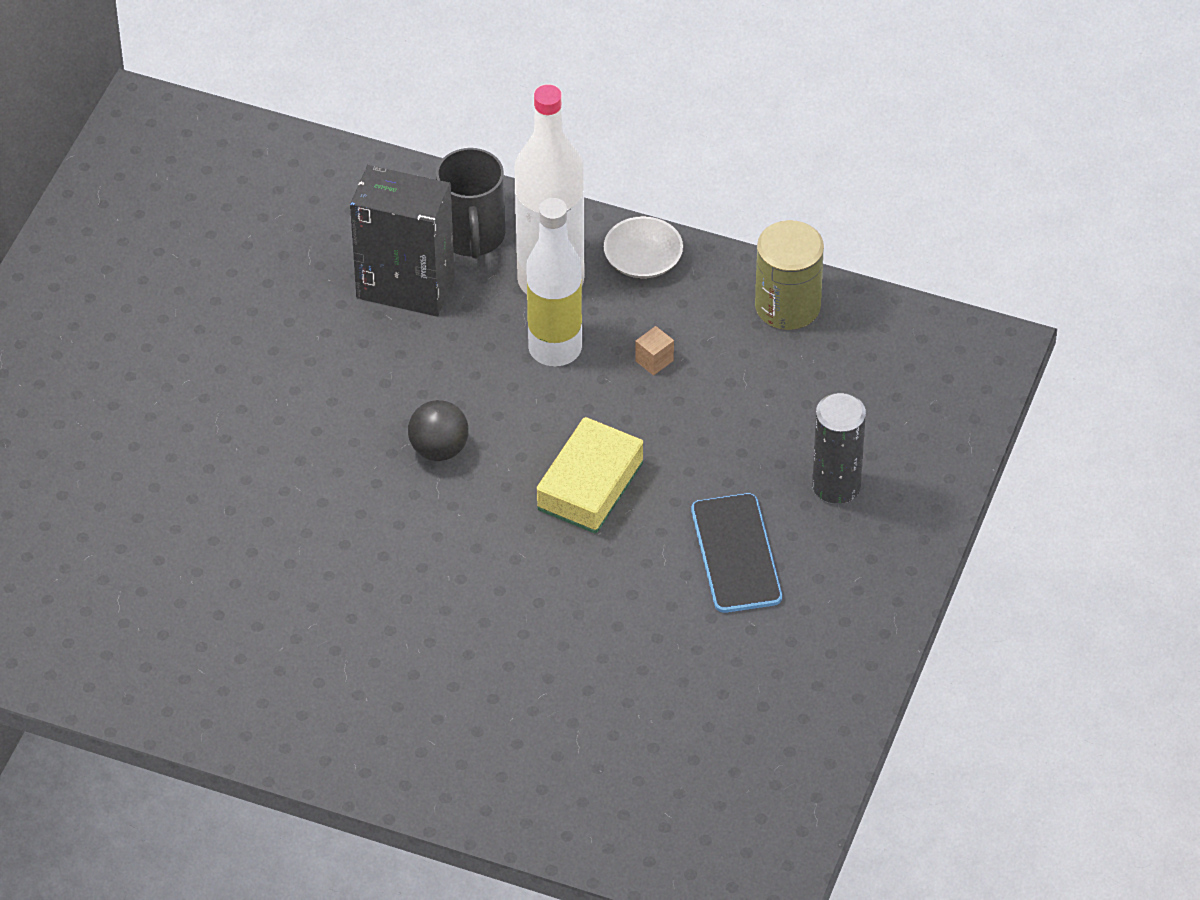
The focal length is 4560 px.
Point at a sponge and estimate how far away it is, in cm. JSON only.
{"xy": [590, 475], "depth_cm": 494.0}
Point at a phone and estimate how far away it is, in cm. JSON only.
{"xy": [736, 553], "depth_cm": 491.2}
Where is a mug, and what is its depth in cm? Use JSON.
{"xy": [475, 200], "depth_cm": 511.7}
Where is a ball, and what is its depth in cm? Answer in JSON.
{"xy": [438, 430], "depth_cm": 495.4}
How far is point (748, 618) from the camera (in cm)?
486.7
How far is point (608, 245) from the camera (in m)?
5.176
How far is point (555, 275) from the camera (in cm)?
497.4
